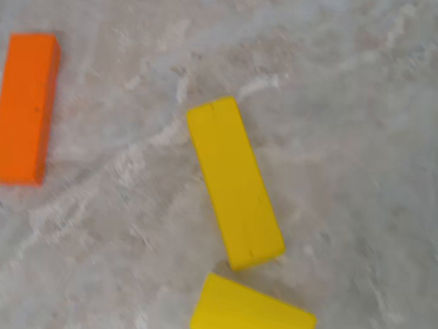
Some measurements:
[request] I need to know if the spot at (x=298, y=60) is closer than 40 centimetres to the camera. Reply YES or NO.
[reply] YES
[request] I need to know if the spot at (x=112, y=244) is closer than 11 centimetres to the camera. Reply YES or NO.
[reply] NO
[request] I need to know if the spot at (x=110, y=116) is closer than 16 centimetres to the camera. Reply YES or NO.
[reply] NO
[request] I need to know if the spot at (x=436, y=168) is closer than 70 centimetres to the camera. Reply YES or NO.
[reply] YES
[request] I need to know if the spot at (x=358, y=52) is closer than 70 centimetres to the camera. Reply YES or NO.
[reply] YES
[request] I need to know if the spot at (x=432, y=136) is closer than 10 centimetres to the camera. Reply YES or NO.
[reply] NO
